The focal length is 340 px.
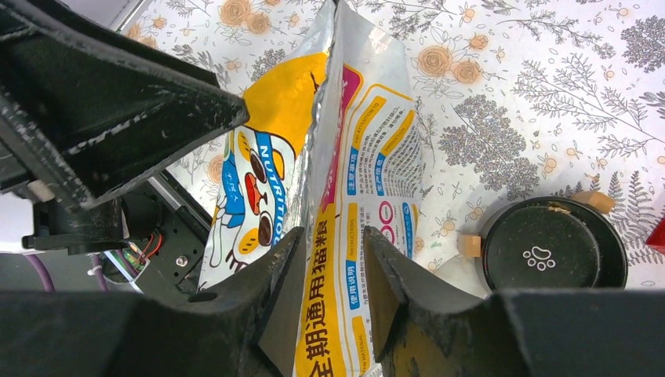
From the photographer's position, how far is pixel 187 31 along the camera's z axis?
1.569 ft

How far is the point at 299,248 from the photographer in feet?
0.420

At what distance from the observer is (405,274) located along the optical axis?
0.299ft

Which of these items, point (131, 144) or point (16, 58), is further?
point (131, 144)

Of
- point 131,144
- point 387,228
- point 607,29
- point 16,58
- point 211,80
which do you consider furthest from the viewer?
point 607,29

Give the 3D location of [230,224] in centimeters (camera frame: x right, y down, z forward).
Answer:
(-9.1, 2.8, 29.4)

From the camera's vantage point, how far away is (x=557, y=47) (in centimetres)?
38.8

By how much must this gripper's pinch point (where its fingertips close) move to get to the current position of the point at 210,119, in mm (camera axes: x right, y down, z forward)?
(-58, -53, 11)

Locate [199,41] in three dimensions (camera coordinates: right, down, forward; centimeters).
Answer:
(-19.1, -21.2, 47.3)

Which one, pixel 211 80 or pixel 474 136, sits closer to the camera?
pixel 211 80

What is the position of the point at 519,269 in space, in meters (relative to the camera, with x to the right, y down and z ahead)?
(0.193, 0.081, 0.354)

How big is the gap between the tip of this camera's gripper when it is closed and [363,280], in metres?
0.100

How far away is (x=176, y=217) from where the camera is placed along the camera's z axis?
1.465 feet

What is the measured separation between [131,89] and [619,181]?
1.496ft

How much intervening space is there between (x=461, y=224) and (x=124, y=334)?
39.7 centimetres

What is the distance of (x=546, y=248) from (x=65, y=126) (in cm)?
40.2

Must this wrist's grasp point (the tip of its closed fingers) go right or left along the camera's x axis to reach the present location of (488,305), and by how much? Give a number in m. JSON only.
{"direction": "right", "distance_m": 0.017}

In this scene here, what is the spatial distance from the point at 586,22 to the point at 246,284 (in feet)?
1.585

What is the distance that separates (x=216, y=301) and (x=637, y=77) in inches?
19.31

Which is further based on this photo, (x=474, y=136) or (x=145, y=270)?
(x=145, y=270)

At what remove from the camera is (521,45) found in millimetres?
395

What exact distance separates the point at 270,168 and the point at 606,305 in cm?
20.8

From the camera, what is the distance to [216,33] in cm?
47.0

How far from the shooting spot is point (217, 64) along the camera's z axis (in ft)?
1.526

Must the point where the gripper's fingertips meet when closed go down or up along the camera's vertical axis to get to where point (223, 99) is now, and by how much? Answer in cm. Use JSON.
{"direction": "up", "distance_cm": 6.2}

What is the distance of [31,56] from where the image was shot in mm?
117

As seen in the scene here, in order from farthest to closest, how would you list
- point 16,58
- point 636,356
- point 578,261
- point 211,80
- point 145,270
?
point 145,270 > point 578,261 > point 211,80 > point 16,58 > point 636,356
